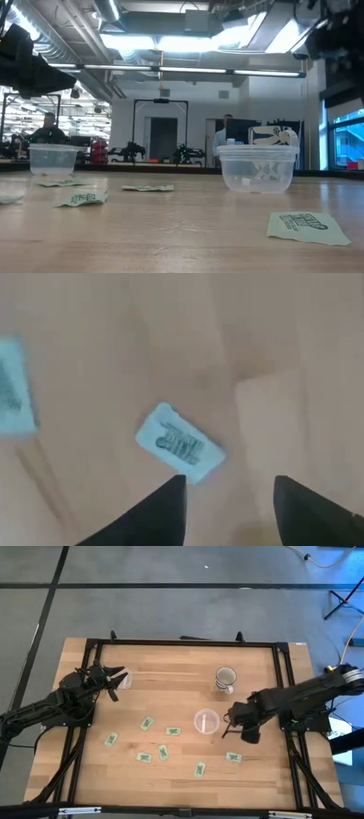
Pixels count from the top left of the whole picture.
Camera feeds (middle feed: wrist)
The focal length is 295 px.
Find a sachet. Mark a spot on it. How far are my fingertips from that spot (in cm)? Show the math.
Where the fingertips would meet: at (235, 487), depth ≈ 10.9 cm
Sachet: at (180, 450), depth ≈ 20.4 cm
Forward = object depth − fingertip depth = 20.4 − 10.9 = 9.5 cm
Right of the fingertips ≈ -2.8 cm
Down from the fingertips ≈ -0.9 cm
Total distance = √(forward² + right² + down²) = √(9.5² + (-2.8)² + (-0.9)²) = 9.9 cm
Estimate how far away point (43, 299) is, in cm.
16.6
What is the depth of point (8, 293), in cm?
16.4
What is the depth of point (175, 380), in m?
0.19
